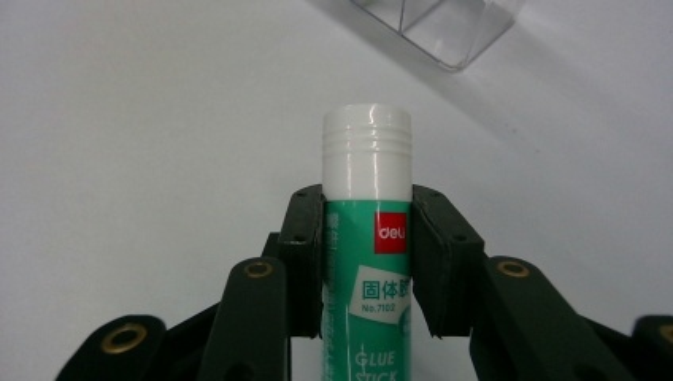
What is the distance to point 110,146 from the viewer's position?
0.631 feet

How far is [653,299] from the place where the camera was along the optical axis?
0.144m

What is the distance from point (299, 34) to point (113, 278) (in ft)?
0.558

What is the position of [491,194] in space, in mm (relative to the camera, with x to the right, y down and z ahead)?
(75, 2, 167)

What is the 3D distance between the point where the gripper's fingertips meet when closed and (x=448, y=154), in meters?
0.084

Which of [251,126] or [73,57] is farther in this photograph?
[73,57]

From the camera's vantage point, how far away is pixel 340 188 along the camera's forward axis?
0.091 meters

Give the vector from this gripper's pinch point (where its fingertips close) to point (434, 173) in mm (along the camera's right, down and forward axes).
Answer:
(40, -15, 61)

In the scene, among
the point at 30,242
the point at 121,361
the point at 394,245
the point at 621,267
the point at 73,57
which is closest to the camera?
the point at 121,361

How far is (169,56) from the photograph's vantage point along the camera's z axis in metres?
0.214

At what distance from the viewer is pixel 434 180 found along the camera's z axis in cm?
17.2

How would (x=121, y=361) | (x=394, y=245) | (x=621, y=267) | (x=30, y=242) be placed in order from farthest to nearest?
(x=30, y=242)
(x=621, y=267)
(x=394, y=245)
(x=121, y=361)

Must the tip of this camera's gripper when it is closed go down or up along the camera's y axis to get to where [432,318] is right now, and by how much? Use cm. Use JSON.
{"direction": "down", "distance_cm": 2.2}

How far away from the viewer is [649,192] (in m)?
0.162

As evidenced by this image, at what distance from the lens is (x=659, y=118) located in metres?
0.176

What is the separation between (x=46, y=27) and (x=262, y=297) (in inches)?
11.08

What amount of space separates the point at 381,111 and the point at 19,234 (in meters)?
0.199

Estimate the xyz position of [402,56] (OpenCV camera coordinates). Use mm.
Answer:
(39, -79, 202)

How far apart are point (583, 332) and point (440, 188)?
0.396 ft

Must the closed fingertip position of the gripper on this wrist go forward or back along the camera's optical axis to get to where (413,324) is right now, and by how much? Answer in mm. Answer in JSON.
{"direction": "forward", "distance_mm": 35}

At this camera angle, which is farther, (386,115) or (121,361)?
(386,115)

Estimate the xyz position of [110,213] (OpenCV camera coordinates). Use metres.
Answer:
(-0.116, 0.012, 0.177)

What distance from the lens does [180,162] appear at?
18.5cm

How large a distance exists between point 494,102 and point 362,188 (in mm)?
134

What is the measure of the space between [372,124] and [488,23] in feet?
0.510

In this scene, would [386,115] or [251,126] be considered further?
[251,126]

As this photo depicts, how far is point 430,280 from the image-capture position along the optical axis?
0.079m
